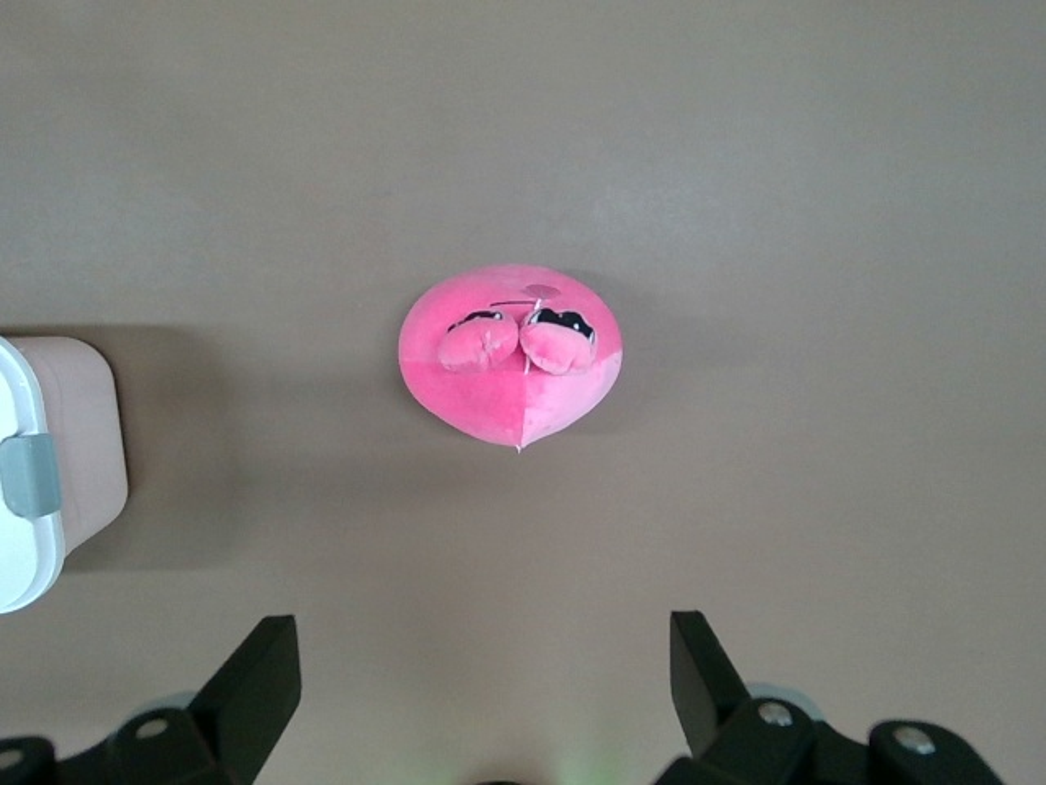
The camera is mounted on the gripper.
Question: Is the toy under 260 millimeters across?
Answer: Yes

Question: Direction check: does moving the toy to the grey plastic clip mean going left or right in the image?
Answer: Left

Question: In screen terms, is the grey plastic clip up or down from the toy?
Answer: Down

